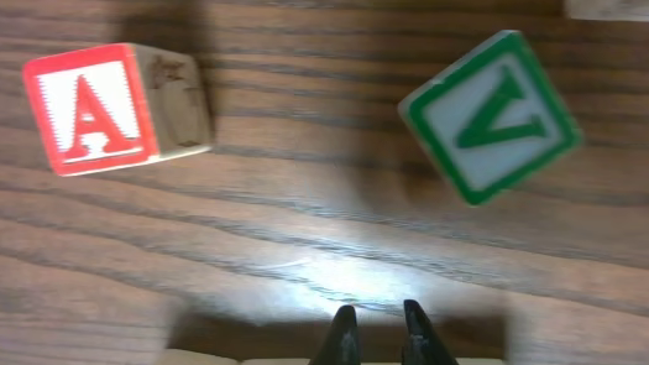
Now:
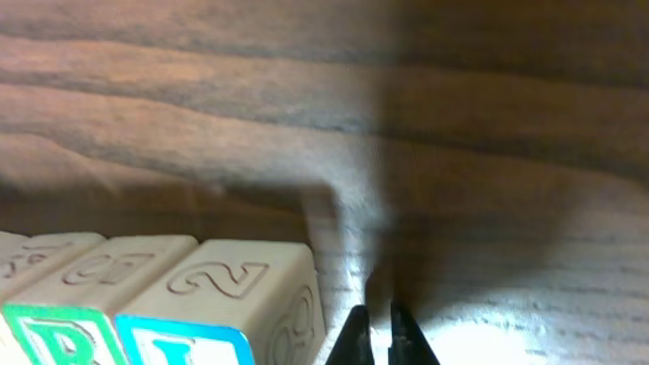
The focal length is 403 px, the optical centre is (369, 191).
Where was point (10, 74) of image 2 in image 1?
[281, 236]
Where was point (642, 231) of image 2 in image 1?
out of view
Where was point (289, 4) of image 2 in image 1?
[532, 220]
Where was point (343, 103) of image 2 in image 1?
[554, 280]
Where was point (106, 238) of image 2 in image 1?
hidden
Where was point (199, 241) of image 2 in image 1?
hidden
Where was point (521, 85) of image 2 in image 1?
out of view
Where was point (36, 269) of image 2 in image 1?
out of view
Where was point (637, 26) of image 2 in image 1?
out of view
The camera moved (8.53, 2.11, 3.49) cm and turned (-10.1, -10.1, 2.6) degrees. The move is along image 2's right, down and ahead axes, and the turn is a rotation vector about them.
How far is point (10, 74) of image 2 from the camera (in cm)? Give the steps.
Same point in image 1: (281, 236)
Lens distortion: small
With the camera's turn undone = (281, 236) rotated by (10.1, 10.1, -2.6) degrees = (354, 167)
Disparity in x = 354 − 10 = 344 px
Pixels from centre = 354 − 369 = -15 px
Depth = (focal length × move right − pixels from centre × move ahead) / disparity = (403 × 8.53 − (-15) × 3.49) / 344 = (3437.59 − (-52.35)) / 344 = 3489.94 / 344 = 10.1 cm
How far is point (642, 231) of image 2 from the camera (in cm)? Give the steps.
Same point in image 1: out of view, so can't triangulate
Estimated depth ≈ 7.5 cm
